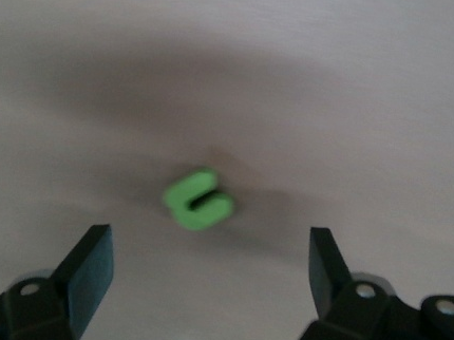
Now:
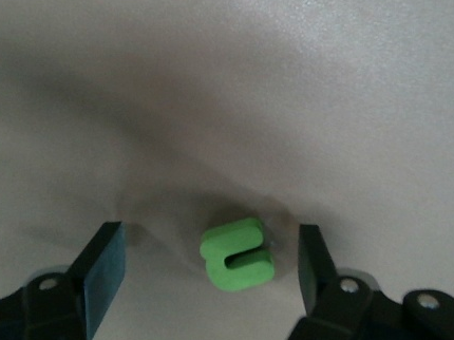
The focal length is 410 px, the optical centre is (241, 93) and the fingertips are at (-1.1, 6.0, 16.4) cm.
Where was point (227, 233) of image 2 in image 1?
[185, 182]
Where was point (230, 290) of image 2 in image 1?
[196, 229]
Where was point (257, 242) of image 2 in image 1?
[211, 185]
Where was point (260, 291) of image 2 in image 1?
[222, 226]
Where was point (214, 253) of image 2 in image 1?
[178, 201]
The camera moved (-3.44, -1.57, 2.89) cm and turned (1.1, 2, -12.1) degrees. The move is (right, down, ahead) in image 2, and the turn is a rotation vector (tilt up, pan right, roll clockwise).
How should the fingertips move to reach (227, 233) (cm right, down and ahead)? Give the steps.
Match in image 1: (185, 182)
Lens distortion: small
Corrected for the turn = (185, 182) rotated by (-1.1, -2, 12.1) degrees = (152, 175)
Shift in x = 152 − 227 = -75 px
Pixels from centre = 152 − 241 = -89 px
Depth = (focal length × move right − pixels from centre × move ahead) / shift = (410 × (-3.44) − (-89) × 2.89) / (-75) = (-1410.4 − (-257.21)) / (-75) = -1153.19 / (-75) = 15.4 cm
Right of the camera = (x − centre x) × depth / focal length = (227 − 241) × 15.4 / 410 = -0.5 cm
Down from the camera = (y − centre y) × depth / focal length = (233 − 93) × 15.4 / 410 = 5.3 cm
Offset = (right, down, depth) − fingertips = (-0.5, 5.3, 15.4) − (-1.1, 6.0, 16.4) = (0.6, -0.7, -1.0) cm
Would the fingertips close on that exact spot? yes
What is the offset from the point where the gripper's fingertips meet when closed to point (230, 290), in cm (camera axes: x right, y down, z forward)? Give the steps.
Match in image 1: (196, 229)
Lens distortion: small
Corrected for the turn = (196, 229) rotated by (-1.1, -2, 12.1) degrees = (152, 224)
Shift in x = 152 − 230 = -78 px
Pixels from centre = 152 − 241 = -89 px
Depth = (focal length × move right − pixels from centre × move ahead) / shift = (410 × (-3.44) − (-89) × 2.89) / (-78) = (-1410.4 − (-257.21)) / (-78) = -1153.19 / (-78) = 14.8 cm
Right of the camera = (x − centre x) × depth / focal length = (230 − 241) × 14.8 / 410 = -0.4 cm
Down from the camera = (y − centre y) × depth / focal length = (290 − 93) × 14.8 / 410 = 7.1 cm
Offset = (right, down, depth) − fingertips = (-0.4, 7.1, 14.8) − (-1.1, 6.0, 16.4) = (0.7, 1.1, -1.6) cm
Would the fingertips close on that exact spot? yes
